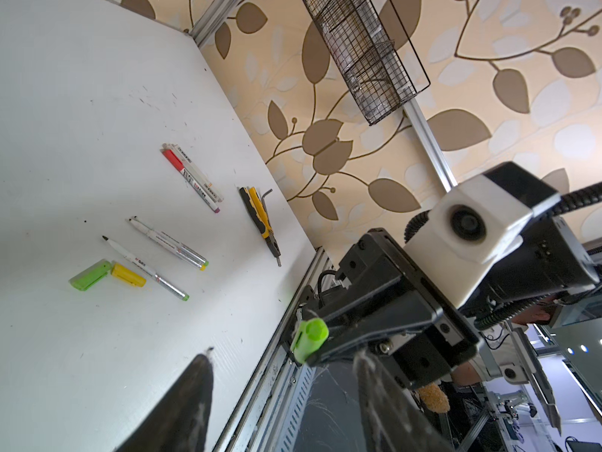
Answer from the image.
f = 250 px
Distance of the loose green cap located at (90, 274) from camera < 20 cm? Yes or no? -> No.
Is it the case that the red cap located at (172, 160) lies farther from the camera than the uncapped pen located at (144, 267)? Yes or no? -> Yes.
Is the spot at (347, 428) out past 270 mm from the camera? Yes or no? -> Yes.
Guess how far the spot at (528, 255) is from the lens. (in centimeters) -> 19.1 cm.
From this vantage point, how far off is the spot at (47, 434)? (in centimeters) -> 20.8 cm.
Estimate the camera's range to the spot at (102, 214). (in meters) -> 0.317 m.
